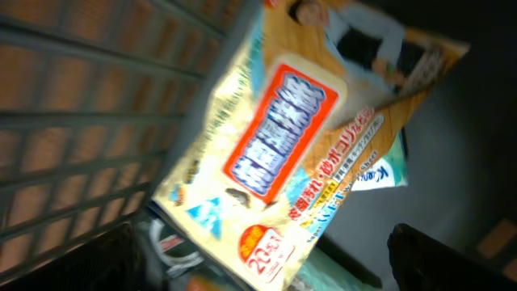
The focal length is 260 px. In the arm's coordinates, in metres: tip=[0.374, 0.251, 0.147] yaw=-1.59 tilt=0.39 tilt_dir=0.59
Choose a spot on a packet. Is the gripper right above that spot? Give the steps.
Packet: pixel (254, 190)
Where the gripper would land: (286, 183)
Offset right in the picture ~ -0.022 m
Offset up in the picture ~ -0.006 m
Picture right, in the arm's axes = (cos(yaw), sin(yaw)) = (cos(-1.59), sin(-1.59)) = (-0.019, -1.000)
Picture up, in the arm's axes = (-sin(yaw), cos(yaw)) = (1.000, -0.019)
Move = offset right * picture right + offset up * picture up = -0.022 * (-0.019, -1.000) + (-0.006) * (1.000, -0.019) = (-0.006, 0.022) m
Goal = tip + move = (0.374, 0.251) + (-0.006, 0.022) = (0.368, 0.273) m
Distance to move = sqrt((-0.006)**2 + 0.022**2) = 0.023 m
Lined up (within 0.02 m)? 0.023 >= 0.02, so no
